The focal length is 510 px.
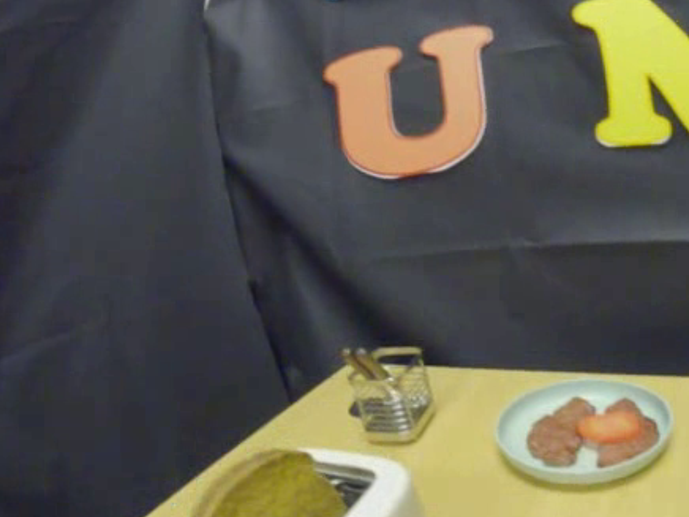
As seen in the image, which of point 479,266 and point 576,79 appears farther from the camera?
point 479,266

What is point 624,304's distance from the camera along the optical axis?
0.72 metres

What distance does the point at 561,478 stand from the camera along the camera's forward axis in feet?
1.37

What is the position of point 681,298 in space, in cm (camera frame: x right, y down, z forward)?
(51.7, 5.0, 66.8)

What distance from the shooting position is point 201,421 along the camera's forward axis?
1.02 metres

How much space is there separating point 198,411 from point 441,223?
65.8 cm

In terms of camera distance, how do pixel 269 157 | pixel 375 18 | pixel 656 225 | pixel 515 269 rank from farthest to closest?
pixel 269 157 → pixel 375 18 → pixel 515 269 → pixel 656 225

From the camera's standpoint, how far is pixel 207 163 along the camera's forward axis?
1.08 metres

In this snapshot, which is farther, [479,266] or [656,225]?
[479,266]

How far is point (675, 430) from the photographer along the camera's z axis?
45.6 centimetres

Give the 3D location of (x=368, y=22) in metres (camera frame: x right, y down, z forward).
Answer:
(0.000, -0.547, 0.923)

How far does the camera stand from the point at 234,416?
106.1cm

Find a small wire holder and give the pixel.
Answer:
[391,392]

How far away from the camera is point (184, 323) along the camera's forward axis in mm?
1023

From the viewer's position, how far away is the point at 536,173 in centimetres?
78.9

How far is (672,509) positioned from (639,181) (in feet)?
1.88

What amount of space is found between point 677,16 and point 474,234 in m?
0.57

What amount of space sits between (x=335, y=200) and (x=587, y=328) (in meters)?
0.55
